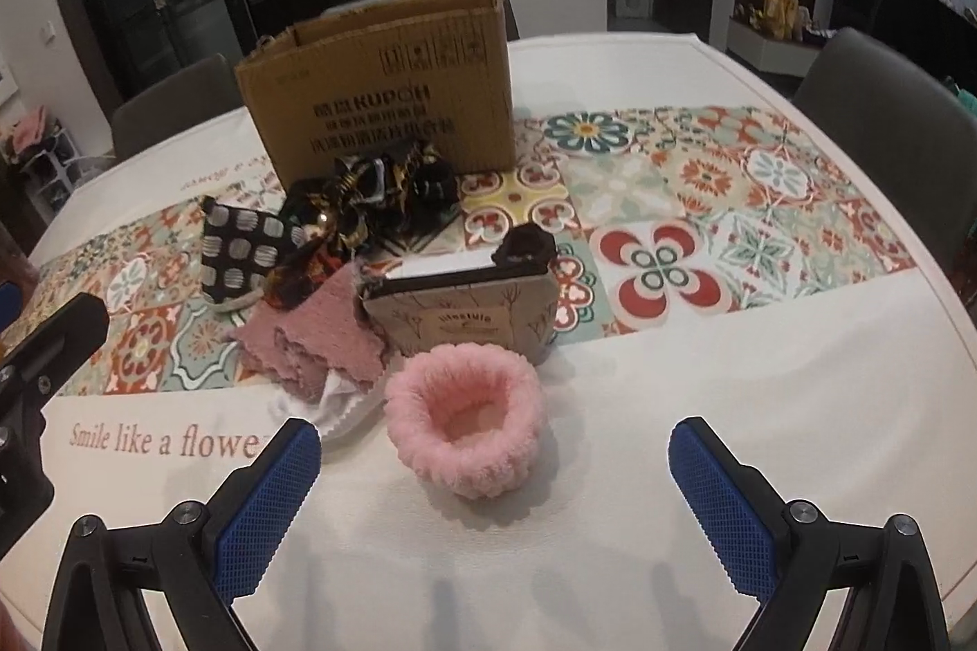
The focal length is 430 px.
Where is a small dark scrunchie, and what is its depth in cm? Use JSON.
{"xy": [526, 243], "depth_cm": 30.4}
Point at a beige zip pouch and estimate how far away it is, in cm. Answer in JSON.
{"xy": [461, 319], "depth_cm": 22.1}
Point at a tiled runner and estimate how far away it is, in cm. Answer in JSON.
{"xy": [731, 208], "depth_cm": 32.4}
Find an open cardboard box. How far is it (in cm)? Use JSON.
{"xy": [385, 97], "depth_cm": 31.1}
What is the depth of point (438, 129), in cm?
33.7
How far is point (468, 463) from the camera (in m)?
0.173
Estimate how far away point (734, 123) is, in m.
0.415
